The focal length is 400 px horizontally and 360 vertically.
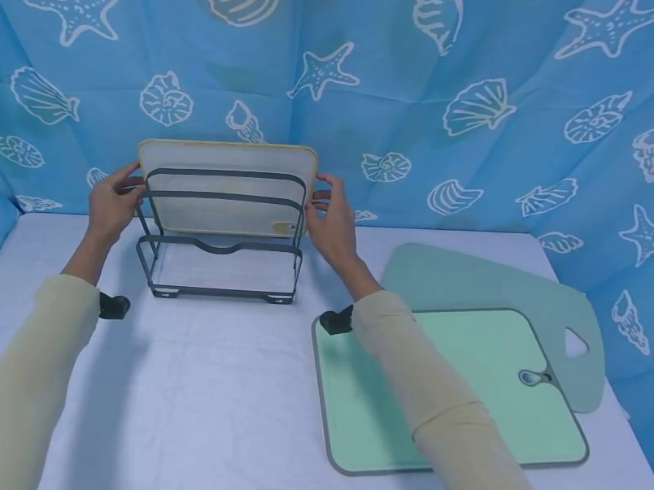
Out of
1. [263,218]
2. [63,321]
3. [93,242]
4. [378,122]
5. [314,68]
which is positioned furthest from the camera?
[263,218]

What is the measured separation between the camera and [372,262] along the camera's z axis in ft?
2.445

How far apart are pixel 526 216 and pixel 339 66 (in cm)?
48.5

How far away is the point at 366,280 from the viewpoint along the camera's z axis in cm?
52.4

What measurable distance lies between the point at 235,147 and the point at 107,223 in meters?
0.205

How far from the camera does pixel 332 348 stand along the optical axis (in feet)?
2.083

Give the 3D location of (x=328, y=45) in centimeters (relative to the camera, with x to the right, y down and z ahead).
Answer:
(0.2, -27.4, 49.4)

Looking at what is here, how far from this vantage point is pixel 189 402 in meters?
0.561

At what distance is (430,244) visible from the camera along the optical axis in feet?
2.576

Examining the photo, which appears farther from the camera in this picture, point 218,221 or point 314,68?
point 218,221

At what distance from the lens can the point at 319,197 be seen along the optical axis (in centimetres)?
62.9

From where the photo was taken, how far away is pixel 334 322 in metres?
0.525

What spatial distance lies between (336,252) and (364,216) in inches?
9.60

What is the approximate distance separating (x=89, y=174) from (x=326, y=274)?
0.446 meters

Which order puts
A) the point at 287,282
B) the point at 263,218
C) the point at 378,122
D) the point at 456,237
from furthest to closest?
the point at 456,237 → the point at 287,282 → the point at 263,218 → the point at 378,122

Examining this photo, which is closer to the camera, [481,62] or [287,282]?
[481,62]

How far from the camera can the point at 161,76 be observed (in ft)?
1.624

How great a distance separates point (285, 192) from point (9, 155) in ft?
1.493

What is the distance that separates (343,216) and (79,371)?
1.501ft

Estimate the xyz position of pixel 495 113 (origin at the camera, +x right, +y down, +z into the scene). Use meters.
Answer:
(0.235, -0.209, 0.613)

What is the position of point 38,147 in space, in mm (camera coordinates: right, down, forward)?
(-451, -169, 563)

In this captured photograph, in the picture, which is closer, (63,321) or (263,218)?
(63,321)

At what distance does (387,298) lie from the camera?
0.490 m
